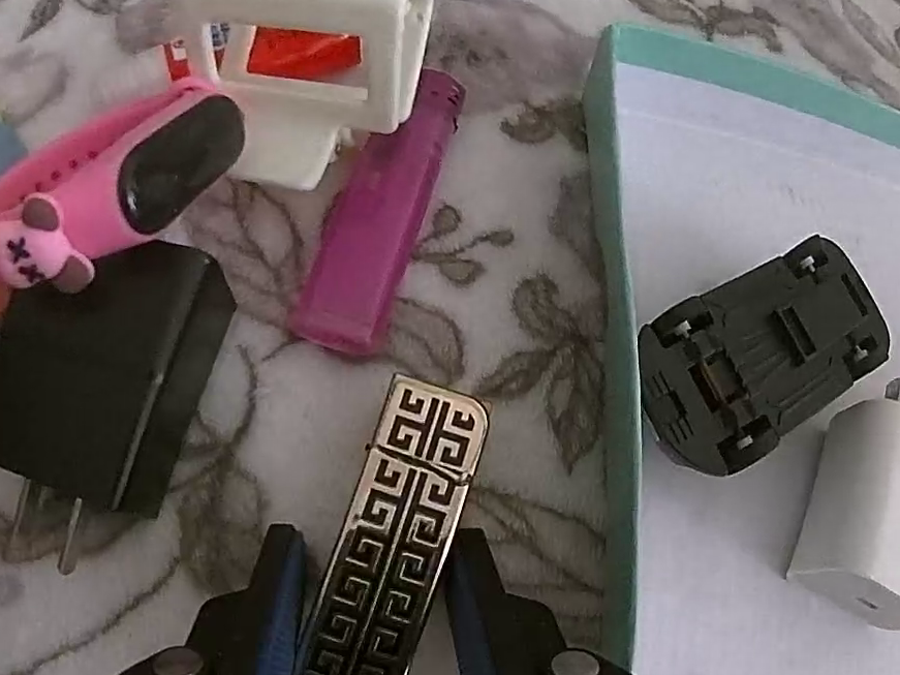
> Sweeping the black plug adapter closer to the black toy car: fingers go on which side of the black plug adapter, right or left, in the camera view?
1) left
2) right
1)
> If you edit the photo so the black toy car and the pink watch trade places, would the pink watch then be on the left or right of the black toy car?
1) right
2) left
1)
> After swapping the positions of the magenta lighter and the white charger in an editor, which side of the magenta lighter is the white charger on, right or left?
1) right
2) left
2)
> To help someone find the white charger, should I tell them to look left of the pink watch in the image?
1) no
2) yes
1)
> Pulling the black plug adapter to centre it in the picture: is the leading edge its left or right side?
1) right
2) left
1)
